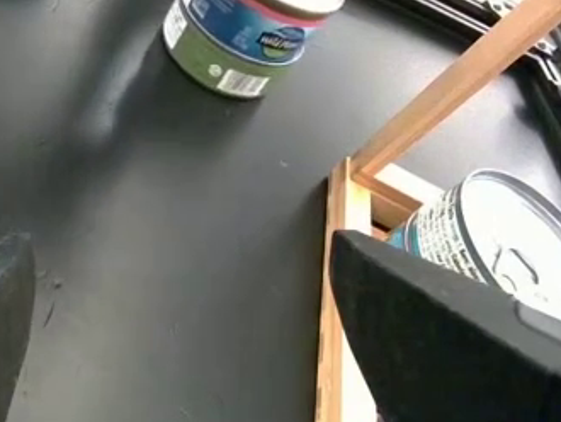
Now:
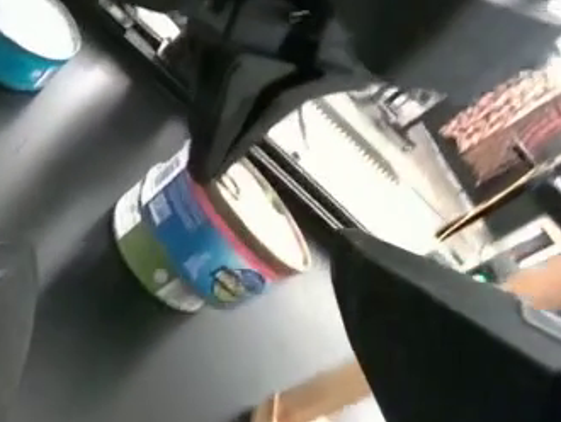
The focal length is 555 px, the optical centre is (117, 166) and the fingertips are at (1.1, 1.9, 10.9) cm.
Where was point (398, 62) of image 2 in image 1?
out of view
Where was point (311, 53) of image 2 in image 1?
out of view
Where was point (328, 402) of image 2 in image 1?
[397, 142]
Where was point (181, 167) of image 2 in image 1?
out of view
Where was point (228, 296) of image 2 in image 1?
[278, 52]
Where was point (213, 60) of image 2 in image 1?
out of view
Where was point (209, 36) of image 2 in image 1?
out of view
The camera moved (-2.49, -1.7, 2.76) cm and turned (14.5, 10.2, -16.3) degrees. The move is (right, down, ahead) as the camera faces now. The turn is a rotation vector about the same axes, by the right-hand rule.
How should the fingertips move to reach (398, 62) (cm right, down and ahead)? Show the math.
Same point in image 1: out of view, so can't triangulate
Depth by eye ≈ 15.8 cm
Right of the camera = (x - centre x) · depth / focal length = (398 - 117) · 15.8 / 555 = 8.0 cm
Down from the camera = (y - centre y) · depth / focal length = (62 - 166) · 15.8 / 555 = -3.0 cm
From the fingertips = (right, down, depth) - fingertips = (8.0, -3.0, 15.8) - (1.1, 1.9, 10.9) = (6.9, -4.9, 4.9) cm
Between the fingers? no
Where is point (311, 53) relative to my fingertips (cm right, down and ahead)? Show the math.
Same point in image 1: out of view, so can't triangulate
Depth by eye ≈ 21.4 cm
Right of the camera = (x - centre x) · depth / focal length = (311 - 117) · 21.4 / 555 = 7.5 cm
Down from the camera = (y - centre y) · depth / focal length = (53 - 166) · 21.4 / 555 = -4.4 cm
From the fingertips = (right, down, depth) - fingertips = (7.5, -4.4, 21.4) - (1.1, 1.9, 10.9) = (6.4, -6.3, 10.5) cm
Between the fingers? no
